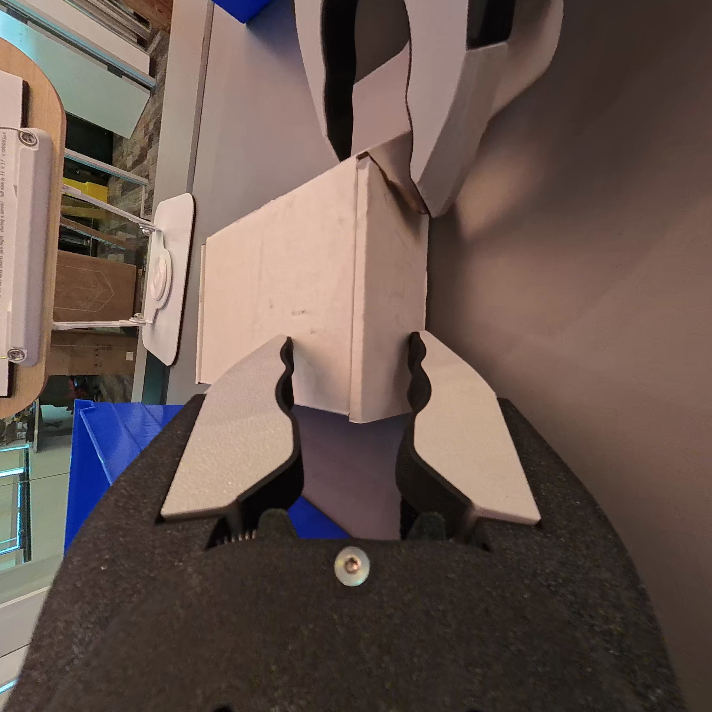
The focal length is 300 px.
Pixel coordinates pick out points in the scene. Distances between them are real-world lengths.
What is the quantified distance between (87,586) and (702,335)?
0.17 m

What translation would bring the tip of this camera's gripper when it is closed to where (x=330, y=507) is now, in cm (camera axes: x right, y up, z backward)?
(-1.6, -10.9, -5.4)

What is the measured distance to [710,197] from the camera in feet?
0.30

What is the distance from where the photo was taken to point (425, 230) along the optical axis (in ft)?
0.50

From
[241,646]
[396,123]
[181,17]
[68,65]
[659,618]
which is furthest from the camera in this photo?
[68,65]

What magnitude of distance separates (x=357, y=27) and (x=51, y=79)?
4.89m

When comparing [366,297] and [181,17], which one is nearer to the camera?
[366,297]

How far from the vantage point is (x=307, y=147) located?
0.743ft

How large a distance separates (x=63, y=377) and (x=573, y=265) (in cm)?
611.3

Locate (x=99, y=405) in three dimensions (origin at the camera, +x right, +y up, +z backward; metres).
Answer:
(-0.243, -0.047, -0.283)

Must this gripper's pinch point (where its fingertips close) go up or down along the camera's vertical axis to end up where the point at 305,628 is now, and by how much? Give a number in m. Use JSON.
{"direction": "down", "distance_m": 0.047}

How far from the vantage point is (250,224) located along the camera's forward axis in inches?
6.75

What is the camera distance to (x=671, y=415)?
0.10 meters

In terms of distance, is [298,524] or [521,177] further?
[298,524]

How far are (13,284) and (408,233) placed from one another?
35.5 cm

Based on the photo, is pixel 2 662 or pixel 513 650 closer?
pixel 513 650

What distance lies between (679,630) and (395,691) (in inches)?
4.75

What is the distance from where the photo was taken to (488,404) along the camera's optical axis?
8.9 cm

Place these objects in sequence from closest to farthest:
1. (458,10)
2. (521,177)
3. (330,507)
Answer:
1. (458,10)
2. (521,177)
3. (330,507)

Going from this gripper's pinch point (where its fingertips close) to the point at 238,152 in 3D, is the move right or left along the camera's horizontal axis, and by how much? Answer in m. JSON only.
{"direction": "left", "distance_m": 0.117}

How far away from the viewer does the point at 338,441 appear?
196 mm

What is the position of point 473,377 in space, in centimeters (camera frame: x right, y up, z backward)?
(3.9, -0.7, -10.0)

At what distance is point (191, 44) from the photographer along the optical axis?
0.40 meters

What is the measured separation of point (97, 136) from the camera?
13.586 ft

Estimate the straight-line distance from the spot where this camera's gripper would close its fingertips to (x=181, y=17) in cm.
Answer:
60.8

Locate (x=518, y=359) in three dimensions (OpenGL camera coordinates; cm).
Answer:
(6.9, -0.2, -12.7)

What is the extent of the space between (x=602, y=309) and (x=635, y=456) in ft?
0.17
